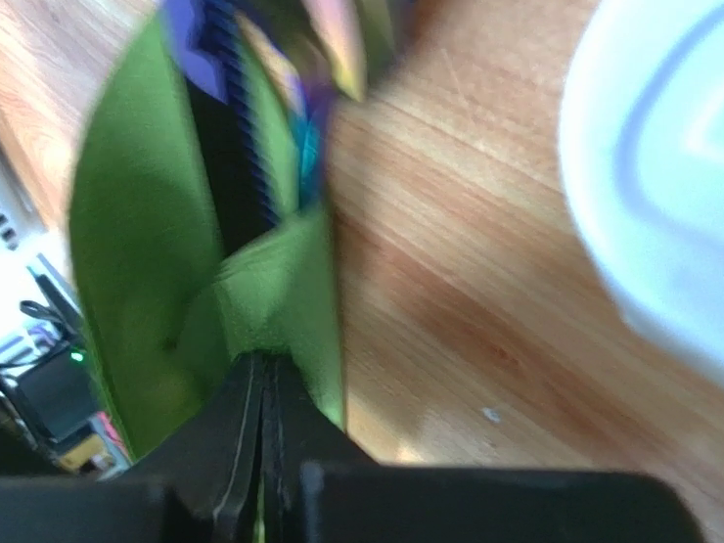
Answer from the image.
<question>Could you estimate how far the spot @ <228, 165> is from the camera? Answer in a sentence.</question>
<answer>The spot @ <228, 165> sits 10.9 centimeters from the camera.</answer>
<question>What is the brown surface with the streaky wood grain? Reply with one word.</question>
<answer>Table</answer>
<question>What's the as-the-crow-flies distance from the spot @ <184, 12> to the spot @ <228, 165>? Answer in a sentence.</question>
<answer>The vector from the spot @ <184, 12> to the spot @ <228, 165> has a length of 2.8 centimeters.</answer>
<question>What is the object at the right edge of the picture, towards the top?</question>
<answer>It is a pale, bluish-white rounded object that looks like a bowl or a container lid.</answer>
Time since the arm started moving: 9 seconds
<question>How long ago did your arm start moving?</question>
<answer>9 seconds ago</answer>
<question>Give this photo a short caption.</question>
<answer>Gripper at a green fabric pouch</answer>
